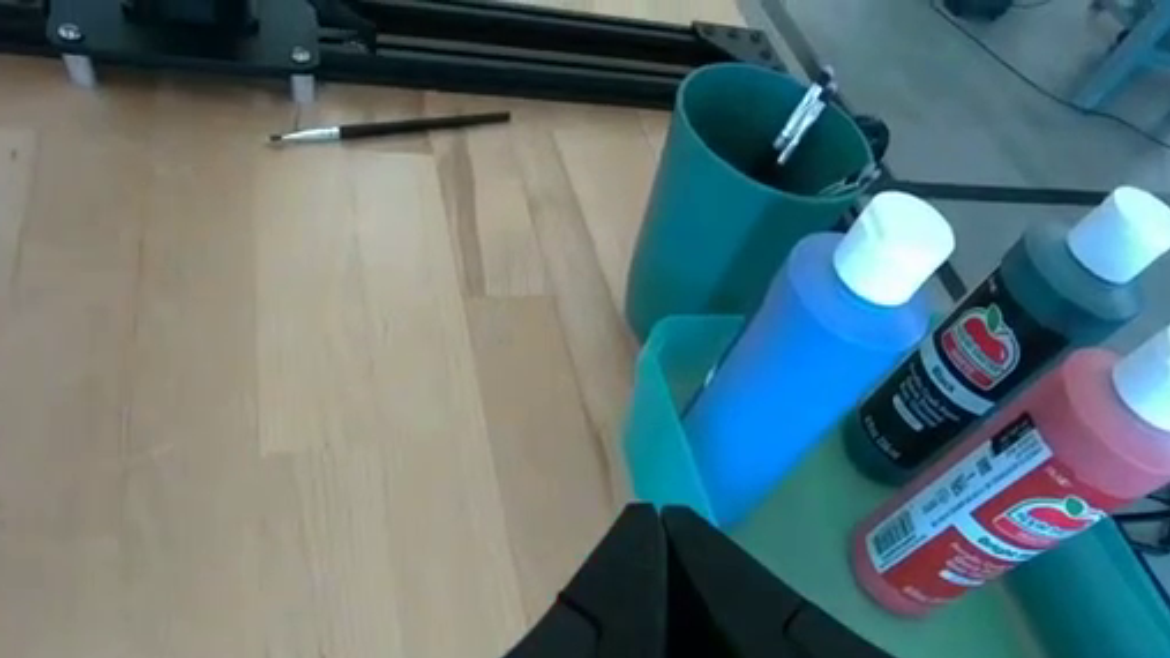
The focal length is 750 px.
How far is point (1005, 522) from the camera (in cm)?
26.9
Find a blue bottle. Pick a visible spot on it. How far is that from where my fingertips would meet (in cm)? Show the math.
Where the fingertips would meet: pixel (666, 538), depth ≈ 10.9 cm
Blue bottle: pixel (841, 322), depth ≈ 22.6 cm
Forward = object depth - fingertip depth = 22.6 - 10.9 = 11.7 cm
Right of the fingertips ≈ 6.4 cm
Down from the fingertips ≈ -4.5 cm
Distance = sqrt(forward^2 + right^2 + down^2) = sqrt(11.7^2 + 6.4^2 + (-4.5)^2) = 14.1 cm
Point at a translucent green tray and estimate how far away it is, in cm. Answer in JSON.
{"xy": [1071, 622], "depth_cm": 32.9}
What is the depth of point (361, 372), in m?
0.332
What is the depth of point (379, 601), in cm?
28.0
